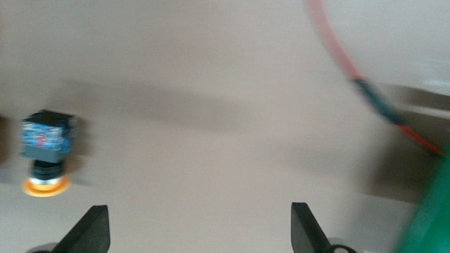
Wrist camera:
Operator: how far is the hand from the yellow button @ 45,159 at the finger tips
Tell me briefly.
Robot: Straight-line range from the fingertips to the yellow button @ 45,159: 200 mm.
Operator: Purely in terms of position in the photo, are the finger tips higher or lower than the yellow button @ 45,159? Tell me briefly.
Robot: In the photo, the finger tips appear lower than the yellow button @ 45,159.
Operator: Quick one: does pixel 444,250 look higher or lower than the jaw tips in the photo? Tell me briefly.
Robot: In the photo, pixel 444,250 appears lower than the jaw tips.
